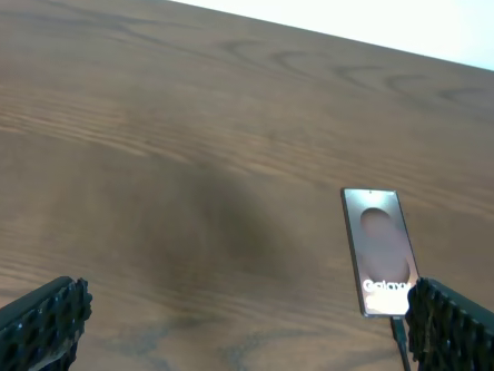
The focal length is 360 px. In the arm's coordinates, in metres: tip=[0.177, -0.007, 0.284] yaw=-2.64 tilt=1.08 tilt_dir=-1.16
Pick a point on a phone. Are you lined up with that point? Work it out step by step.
Phone: at (381, 244)
Spot straight below the gripper: below the image
Offset right in the image ≈ 0.217 m
Offset up in the image ≈ 0.157 m
Image right, in the arm's axes = (cos(yaw), sin(yaw)) = (cos(-2.64), sin(-2.64)) = (-0.877, -0.481)
Image up, in the arm's axes = (-sin(yaw), cos(yaw)) = (0.481, -0.877)
Move = offset right × image right + offset up × image up = 0.217 × (-0.877, -0.481) + 0.157 × (0.481, -0.877) = (-0.115, -0.242) m
New position = tip + move = (0.177, -0.007) + (-0.115, -0.242) = (0.062, -0.249) m
Length of the move = √((-0.115)² + (-0.242)²) = 0.268 m
Lined up (within 0.02 m)? 0.268 ≥ 0.02, so no
